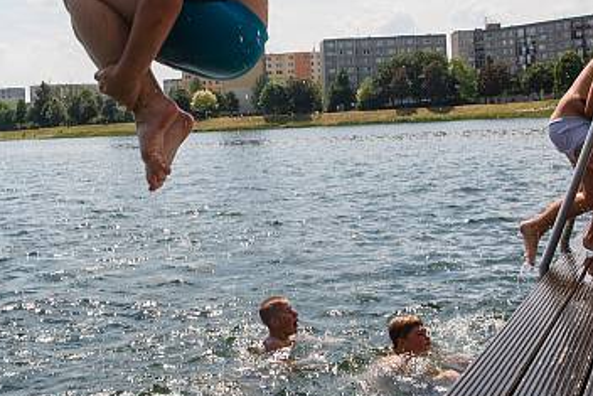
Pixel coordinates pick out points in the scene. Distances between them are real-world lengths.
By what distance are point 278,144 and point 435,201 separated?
55.8m

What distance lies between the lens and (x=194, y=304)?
13.5 metres

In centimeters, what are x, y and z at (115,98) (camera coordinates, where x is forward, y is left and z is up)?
(291, 66, 36)

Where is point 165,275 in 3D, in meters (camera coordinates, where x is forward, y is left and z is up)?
(16.36, 2.66, -1.57)

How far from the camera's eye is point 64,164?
68626 mm

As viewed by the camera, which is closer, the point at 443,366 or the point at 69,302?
the point at 443,366

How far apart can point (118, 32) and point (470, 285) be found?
1063 centimetres

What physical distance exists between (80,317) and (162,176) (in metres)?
10.5

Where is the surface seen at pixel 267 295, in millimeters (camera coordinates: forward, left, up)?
(13662, 500, -1650)

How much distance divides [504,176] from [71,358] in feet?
74.5

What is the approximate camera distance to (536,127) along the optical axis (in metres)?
75.2

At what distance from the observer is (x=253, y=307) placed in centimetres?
1298

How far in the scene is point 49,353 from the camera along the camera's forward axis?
11.1 m

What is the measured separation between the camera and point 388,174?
120 feet

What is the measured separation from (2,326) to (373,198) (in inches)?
633

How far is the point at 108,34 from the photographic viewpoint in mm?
2811

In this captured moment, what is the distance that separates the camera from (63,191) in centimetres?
4067

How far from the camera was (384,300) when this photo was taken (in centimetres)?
1238

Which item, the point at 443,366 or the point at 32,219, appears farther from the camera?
the point at 32,219

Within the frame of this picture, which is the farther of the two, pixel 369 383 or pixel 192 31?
pixel 369 383

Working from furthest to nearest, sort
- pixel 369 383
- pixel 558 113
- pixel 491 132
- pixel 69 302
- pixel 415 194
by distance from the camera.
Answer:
1. pixel 491 132
2. pixel 415 194
3. pixel 69 302
4. pixel 369 383
5. pixel 558 113

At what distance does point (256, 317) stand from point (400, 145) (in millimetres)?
49356

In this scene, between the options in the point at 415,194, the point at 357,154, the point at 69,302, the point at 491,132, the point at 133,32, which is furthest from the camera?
the point at 491,132
